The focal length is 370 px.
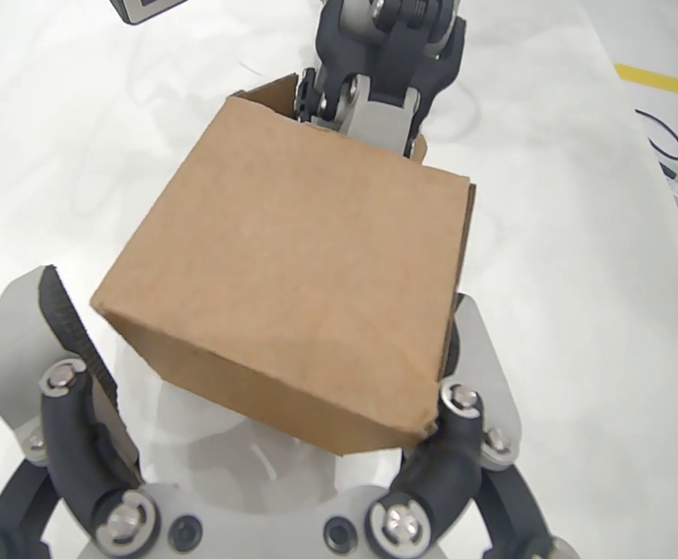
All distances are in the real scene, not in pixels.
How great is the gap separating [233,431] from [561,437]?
14.5 cm

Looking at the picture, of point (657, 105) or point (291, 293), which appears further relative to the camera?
point (657, 105)

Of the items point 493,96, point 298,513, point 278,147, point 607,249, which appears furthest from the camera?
point 493,96

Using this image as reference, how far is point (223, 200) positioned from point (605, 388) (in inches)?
7.92

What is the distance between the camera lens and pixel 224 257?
0.283 feet

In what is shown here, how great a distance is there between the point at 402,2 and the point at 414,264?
0.076 metres

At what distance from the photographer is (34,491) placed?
6.3 centimetres

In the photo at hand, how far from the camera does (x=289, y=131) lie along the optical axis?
10.9cm

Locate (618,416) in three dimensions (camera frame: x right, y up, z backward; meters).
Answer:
(0.131, -0.064, -0.189)

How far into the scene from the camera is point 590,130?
0.292 m

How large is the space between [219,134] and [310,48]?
198 mm

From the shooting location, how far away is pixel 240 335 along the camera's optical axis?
77 mm

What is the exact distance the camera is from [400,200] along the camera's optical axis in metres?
0.104

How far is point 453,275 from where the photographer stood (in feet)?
0.318

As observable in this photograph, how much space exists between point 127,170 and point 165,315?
5.79 inches

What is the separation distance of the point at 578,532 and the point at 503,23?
37.5 centimetres

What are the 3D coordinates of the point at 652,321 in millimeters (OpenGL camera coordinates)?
(171, -23, -222)

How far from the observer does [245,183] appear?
0.323 ft

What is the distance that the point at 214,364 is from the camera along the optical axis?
81 mm

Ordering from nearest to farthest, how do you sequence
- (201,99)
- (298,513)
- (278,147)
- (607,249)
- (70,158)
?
(298,513), (278,147), (70,158), (201,99), (607,249)

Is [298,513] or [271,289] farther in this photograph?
[271,289]

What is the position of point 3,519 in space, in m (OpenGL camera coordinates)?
(-0.066, -0.049, -0.058)

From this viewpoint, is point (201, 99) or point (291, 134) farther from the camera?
point (201, 99)
